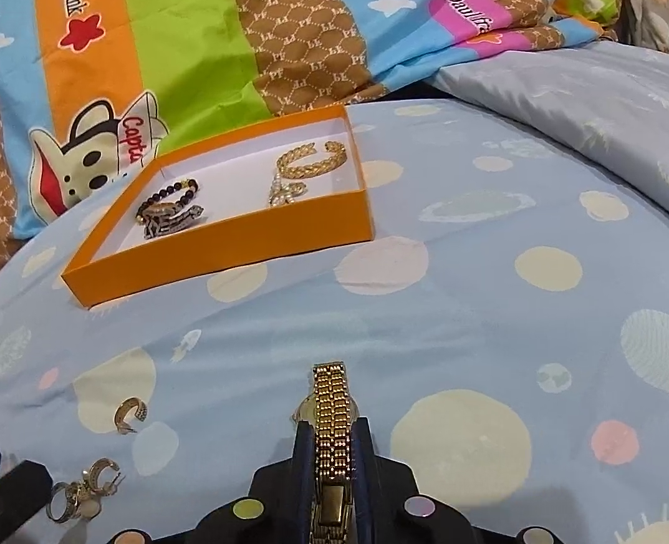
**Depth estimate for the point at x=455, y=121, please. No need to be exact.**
Around 0.35m

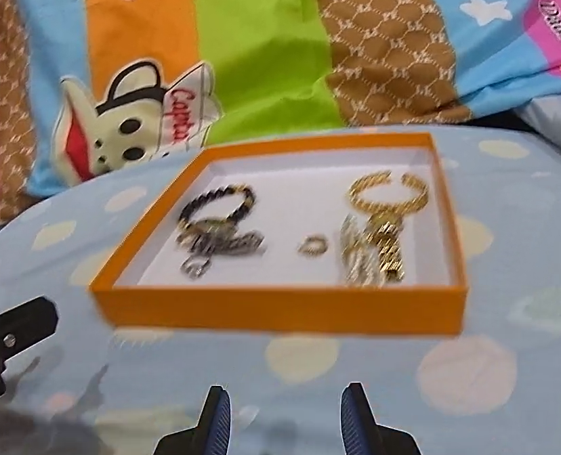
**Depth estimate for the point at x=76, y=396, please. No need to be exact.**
Around 0.20m

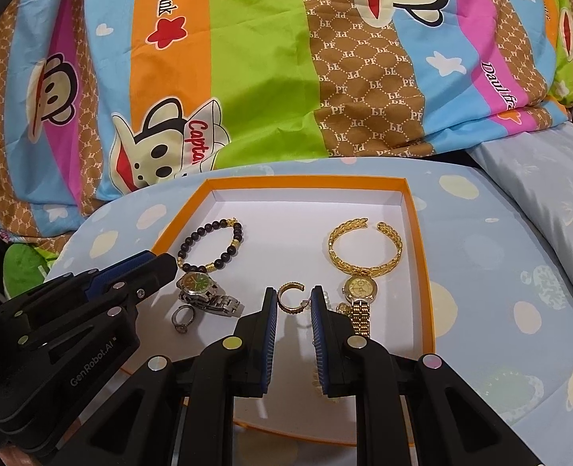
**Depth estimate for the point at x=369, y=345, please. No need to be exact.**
Around 0.07m

